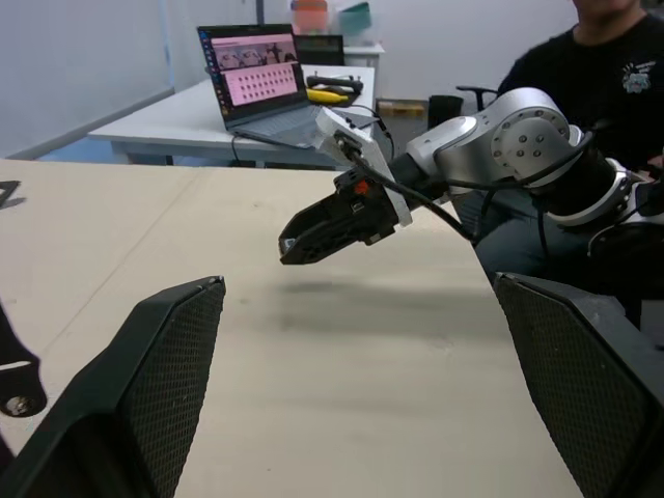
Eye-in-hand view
Say the depth of the surface at [144, 220].
a: 25.3 centimeters
b: 53.7 centimeters
b: 53.7 centimeters
what is distance of the surface at [497, 172] to the camera
a: 17.8 centimeters
b: 33.9 centimeters
c: 9.3 centimeters
d: 4.9 centimeters
b: 33.9 centimeters
Is the surface at [295, 66] or is the surface at [365, 334] the farther one from the camera?
a: the surface at [295, 66]
b: the surface at [365, 334]
a: the surface at [295, 66]
